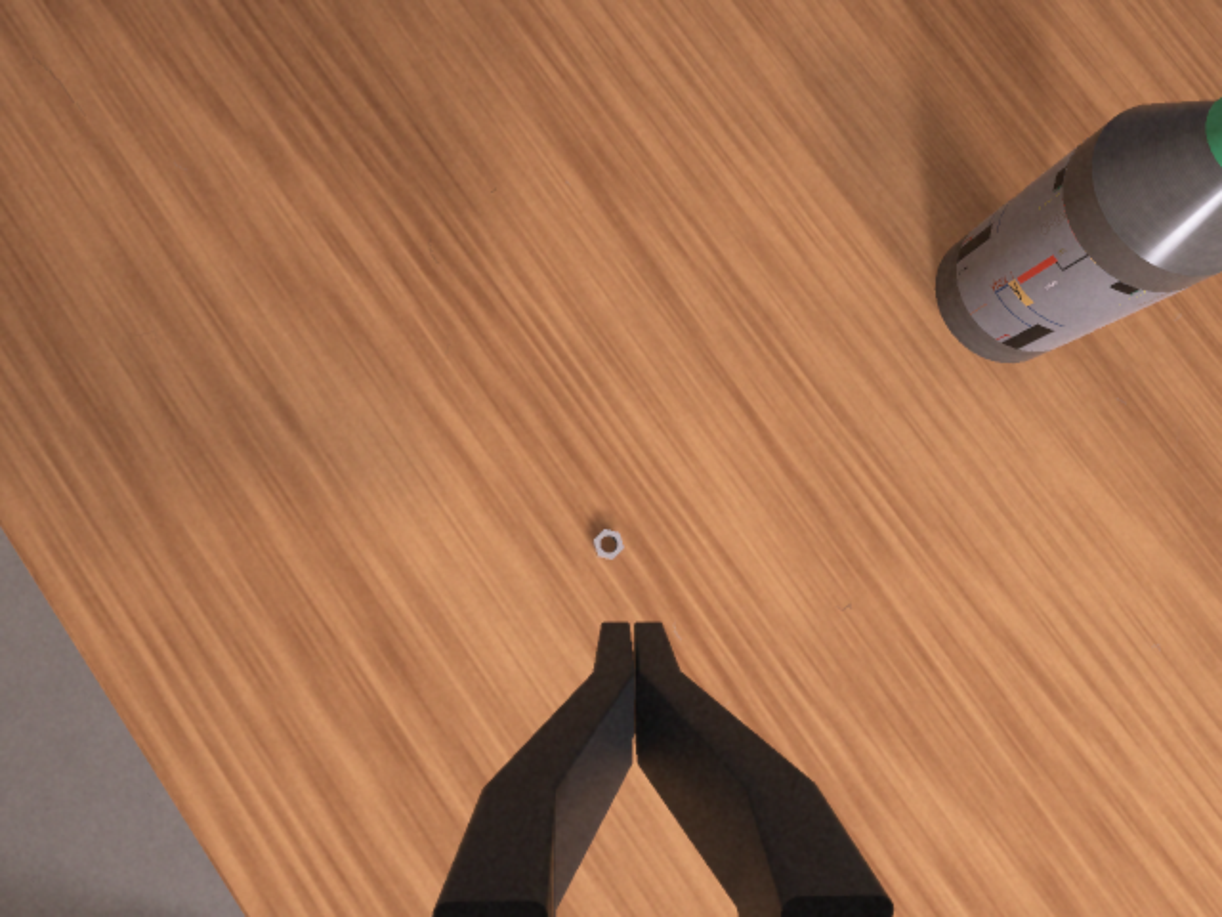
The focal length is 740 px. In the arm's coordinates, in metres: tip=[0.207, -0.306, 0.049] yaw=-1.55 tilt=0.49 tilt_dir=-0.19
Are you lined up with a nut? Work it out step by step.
Nut: at (617, 543)
Where the gripper would land: (588, 644)
Error right in the picture ≈ 0.010 m
Error up in the picture ≈ 0.035 m
Picture right, in the arm's axes = (cos(yaw), sin(yaw)) = (cos(-1.55), sin(-1.55)) = (0.021, -1.000)
Picture up, in the arm's axes = (-sin(yaw), cos(yaw)) = (1.000, 0.021)
Move = error right × picture right + error up × picture up = 0.010 × (0.021, -1.000) + 0.035 × (1.000, 0.021) = (0.035, -0.009) m
Goal = tip + move = (0.207, -0.306) + (0.035, -0.009) = (0.242, -0.315) m
Length of the move = √(0.035² + (-0.009)²) = 0.036 m
Lined up (within 0.02 m)? 0.036 ≥ 0.02, so no
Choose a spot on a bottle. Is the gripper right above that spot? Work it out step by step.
Bottle: at (1093, 235)
Where the gripper would land: (588, 644)
Error right in the picture ≈ 0.148 m
Error up in the picture ≈ 0.124 m
Picture right, in the arm's axes = (cos(yaw), sin(yaw)) = (cos(-1.55), sin(-1.55)) = (0.021, -1.000)
Picture up, in the arm's axes = (-sin(yaw), cos(yaw)) = (1.000, 0.021)
Move = error right × picture right + error up × picture up = 0.148 × (0.021, -1.000) + 0.124 × (1.000, 0.021) = (0.127, -0.145) m
Goal = tip + move = (0.207, -0.306) + (0.127, -0.145) = (0.334, -0.451) m
Length of the move = √(0.127² + (-0.145)²) = 0.193 m
Lined up (within 0.02 m)? 0.193 ≥ 0.02, so no
